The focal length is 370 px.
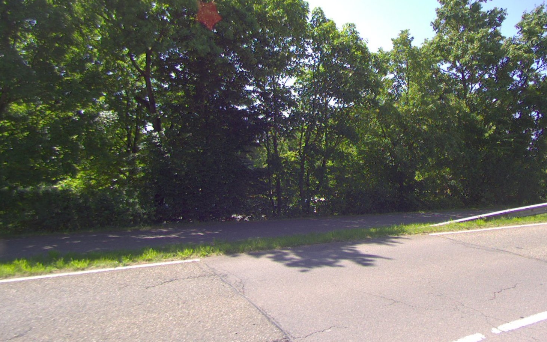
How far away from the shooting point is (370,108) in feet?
55.5

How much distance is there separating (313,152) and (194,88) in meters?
4.82

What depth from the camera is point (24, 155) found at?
9.97 m

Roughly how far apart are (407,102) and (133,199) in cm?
1364

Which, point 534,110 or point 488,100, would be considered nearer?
point 534,110

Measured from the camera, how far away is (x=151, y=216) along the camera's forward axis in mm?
11815

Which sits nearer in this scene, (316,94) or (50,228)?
(50,228)

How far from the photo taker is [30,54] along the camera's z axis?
10789 millimetres

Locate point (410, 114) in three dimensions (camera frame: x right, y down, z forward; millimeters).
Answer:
(6048, -2410, 16017)

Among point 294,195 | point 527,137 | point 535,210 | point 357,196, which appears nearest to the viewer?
point 535,210

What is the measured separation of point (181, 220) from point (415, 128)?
33.8 feet

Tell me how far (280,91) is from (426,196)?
947cm

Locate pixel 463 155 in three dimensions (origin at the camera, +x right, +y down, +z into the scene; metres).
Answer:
(9.47, -0.74, 18.04)

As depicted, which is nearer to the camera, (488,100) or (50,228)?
(50,228)

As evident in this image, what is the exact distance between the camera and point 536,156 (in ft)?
68.3

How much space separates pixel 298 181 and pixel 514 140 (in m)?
11.1

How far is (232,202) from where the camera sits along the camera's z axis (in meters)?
12.7

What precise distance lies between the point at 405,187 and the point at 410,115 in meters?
3.22

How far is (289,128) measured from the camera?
39.7ft

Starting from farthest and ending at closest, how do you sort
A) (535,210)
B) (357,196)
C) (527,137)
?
1. (527,137)
2. (357,196)
3. (535,210)

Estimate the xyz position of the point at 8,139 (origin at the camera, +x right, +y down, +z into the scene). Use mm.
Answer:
(-6902, -783, 9934)

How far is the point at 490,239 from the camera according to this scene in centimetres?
714

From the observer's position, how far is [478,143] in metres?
19.6
